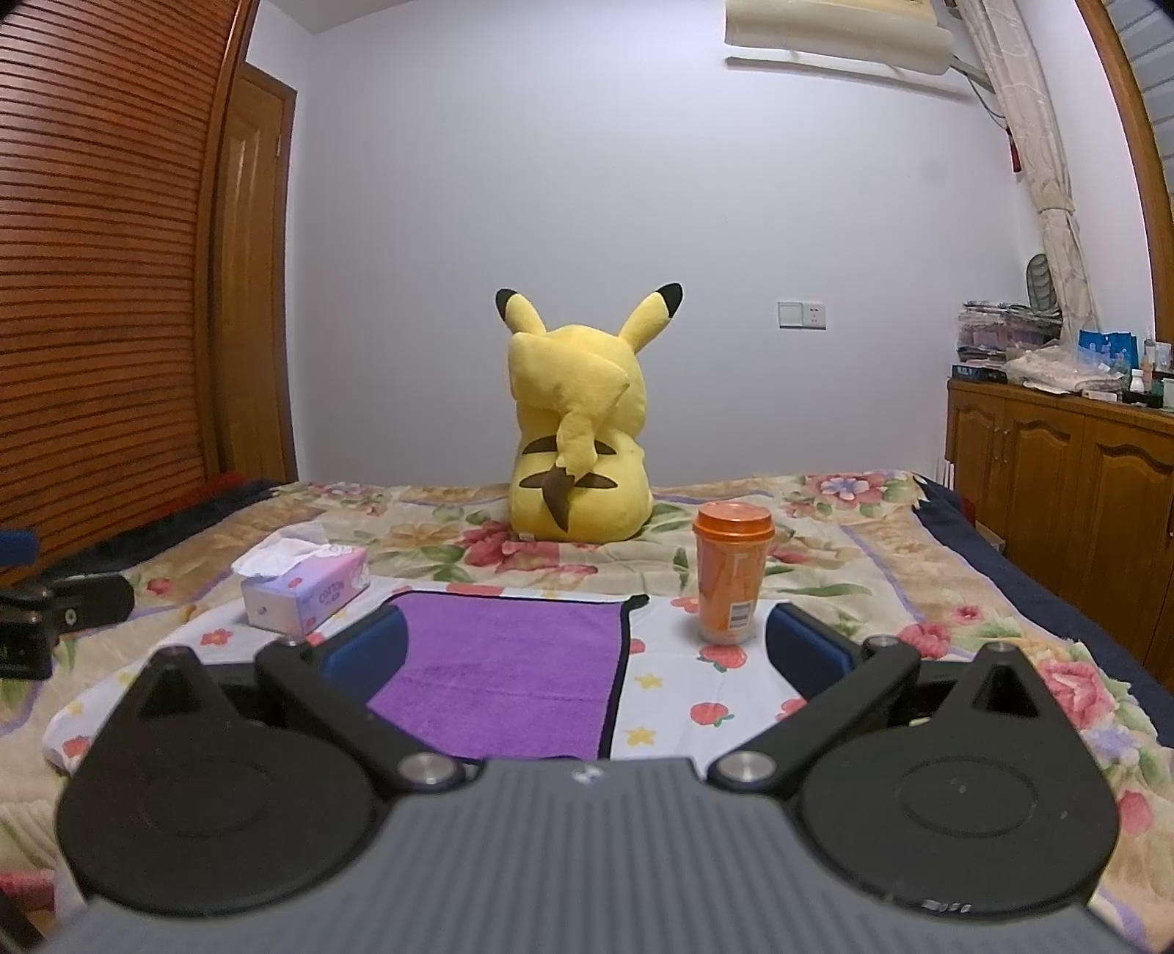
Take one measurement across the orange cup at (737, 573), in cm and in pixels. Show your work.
Real span: about 6.5 cm
Edge pixels: (698, 573), (764, 573)
Span in pixels = 764 - 698 = 66 px
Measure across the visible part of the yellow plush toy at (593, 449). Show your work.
Real span: about 35.4 cm
Edge pixels: (590, 327), (597, 542)
Span in pixels = sqrt((597 - 590)^2 + (542 - 327)^2) = 215 px
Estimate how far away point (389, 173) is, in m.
1.737
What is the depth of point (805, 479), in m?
1.107
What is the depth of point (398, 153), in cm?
171.5
